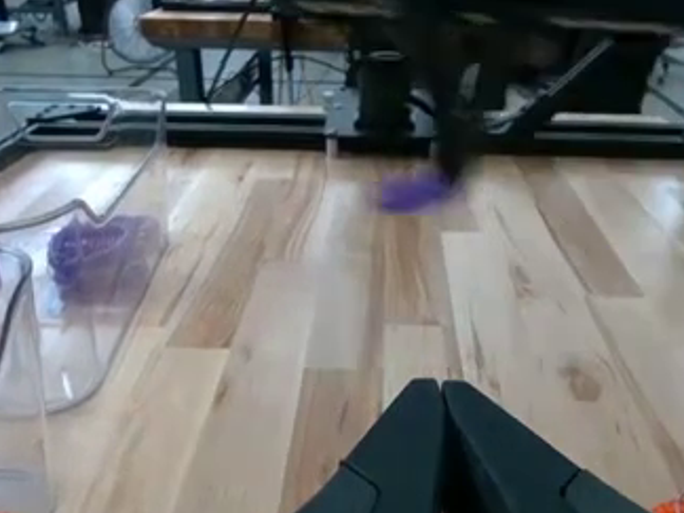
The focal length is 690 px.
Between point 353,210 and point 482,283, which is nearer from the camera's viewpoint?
point 482,283

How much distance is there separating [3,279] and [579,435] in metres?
0.264

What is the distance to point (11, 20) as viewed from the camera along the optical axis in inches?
158.59

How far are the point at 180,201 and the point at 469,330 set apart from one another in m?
0.299

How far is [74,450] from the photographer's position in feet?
1.012

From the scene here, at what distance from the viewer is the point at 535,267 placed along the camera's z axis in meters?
0.478

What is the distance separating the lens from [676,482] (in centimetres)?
28.4

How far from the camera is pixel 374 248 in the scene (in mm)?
510

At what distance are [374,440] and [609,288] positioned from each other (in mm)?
410

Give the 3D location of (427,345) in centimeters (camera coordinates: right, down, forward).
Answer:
(5.0, 5.2, 39.2)

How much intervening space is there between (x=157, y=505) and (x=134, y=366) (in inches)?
4.29

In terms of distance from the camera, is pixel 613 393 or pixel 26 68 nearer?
pixel 613 393

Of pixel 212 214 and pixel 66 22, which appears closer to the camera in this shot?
pixel 212 214

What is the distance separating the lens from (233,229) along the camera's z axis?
54.4 cm

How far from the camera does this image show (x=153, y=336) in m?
0.398

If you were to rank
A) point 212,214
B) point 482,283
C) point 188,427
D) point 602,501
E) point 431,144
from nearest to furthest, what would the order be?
point 602,501, point 188,427, point 482,283, point 212,214, point 431,144

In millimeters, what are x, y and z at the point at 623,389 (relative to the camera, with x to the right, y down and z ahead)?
(148, 70, 345)

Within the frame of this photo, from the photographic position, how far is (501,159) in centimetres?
68.9

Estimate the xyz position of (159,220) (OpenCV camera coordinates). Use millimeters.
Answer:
(-132, -25, 511)

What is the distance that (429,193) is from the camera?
607mm

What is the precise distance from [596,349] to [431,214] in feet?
0.717

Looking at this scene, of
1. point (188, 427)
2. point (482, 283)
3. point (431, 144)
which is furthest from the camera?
point (431, 144)
